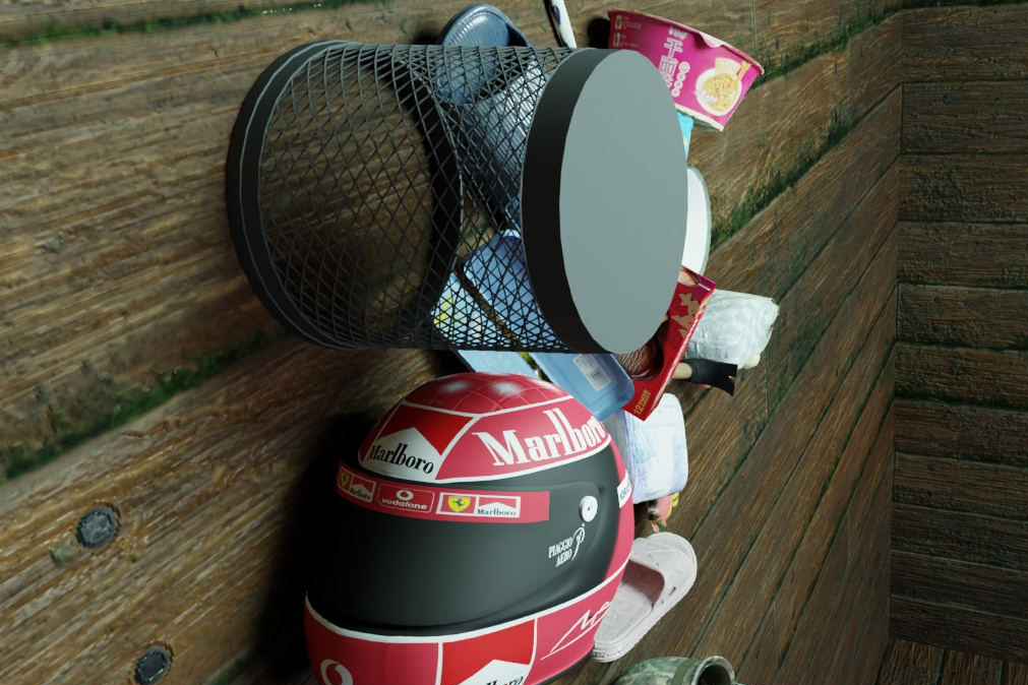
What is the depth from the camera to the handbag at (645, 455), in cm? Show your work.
Edges: (622, 410), (655, 500)
Real size across the line of sight ≈ 11.2 cm
Size in the image = √((655 - 622)² + (500 - 410)²) = 96 px
Focal length ≈ 930 px
Depth = focal length × real size / size in the image = 930 × 11.2 / 96 = 108.5 cm
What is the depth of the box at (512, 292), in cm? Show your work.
Edges: (471, 255), (602, 421)
Real size across the line of sight ≈ 18.9 cm
Size in the image = √((602 - 471)² + (421 - 255)²) = 211 px
Depth = focal length × real size / size in the image = 930 × 18.9 / 211 = 83.3 cm
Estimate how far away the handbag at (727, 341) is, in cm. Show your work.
Edges: (751, 294), (710, 385)
Real size across the line of sight ≈ 13.9 cm
Size in the image = √((751 - 710)² + (385 - 294)²) = 100 px
Depth = focal length × real size / size in the image = 930 × 13.9 / 100 = 129.3 cm
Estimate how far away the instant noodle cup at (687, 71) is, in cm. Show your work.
Edges: (607, 11), (741, 101)
Real size across the line of sight ≈ 17.3 cm
Size in the image = √((741 - 607)² + (101 - 11)²) = 161 px
Depth = focal length × real size / size in the image = 930 × 17.3 / 161 = 99.9 cm
